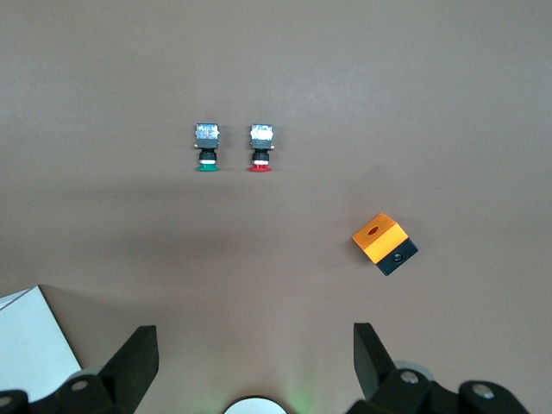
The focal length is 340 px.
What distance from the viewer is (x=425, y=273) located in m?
0.65

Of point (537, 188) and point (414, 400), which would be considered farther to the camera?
point (537, 188)

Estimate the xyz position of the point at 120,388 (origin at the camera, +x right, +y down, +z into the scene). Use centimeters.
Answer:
(-5.5, 6.3, 11.6)

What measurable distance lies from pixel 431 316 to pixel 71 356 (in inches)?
28.03

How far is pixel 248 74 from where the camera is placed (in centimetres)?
55.2

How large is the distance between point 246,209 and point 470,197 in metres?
0.41

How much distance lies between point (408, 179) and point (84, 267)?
615 millimetres

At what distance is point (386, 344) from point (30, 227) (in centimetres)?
71.5

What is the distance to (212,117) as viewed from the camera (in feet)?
1.85

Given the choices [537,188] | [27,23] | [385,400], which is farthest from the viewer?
[537,188]

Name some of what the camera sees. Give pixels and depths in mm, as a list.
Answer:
- red button [260, 146]: 553 mm

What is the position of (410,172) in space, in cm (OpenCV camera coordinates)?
(24.0, -6.5, 60.0)

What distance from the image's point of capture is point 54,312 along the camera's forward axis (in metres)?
0.63

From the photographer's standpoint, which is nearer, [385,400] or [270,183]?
[385,400]

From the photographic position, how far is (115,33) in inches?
20.78

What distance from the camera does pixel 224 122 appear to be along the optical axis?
568 millimetres

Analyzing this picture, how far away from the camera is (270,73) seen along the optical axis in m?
0.55

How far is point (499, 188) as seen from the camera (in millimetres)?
614
